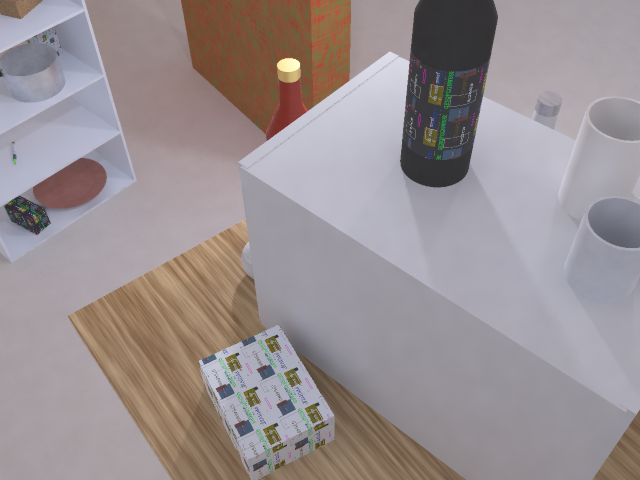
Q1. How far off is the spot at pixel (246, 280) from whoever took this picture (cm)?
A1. 108.5 centimeters.

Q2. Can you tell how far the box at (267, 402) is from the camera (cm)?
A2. 87.8 centimeters.

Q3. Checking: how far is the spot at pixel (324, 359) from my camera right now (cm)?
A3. 95.4 centimeters.

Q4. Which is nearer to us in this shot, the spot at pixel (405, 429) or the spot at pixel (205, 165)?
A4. The spot at pixel (405, 429).

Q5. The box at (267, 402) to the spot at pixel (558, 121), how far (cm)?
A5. 220.7 centimeters.

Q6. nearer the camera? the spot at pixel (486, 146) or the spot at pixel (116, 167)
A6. The spot at pixel (486, 146).

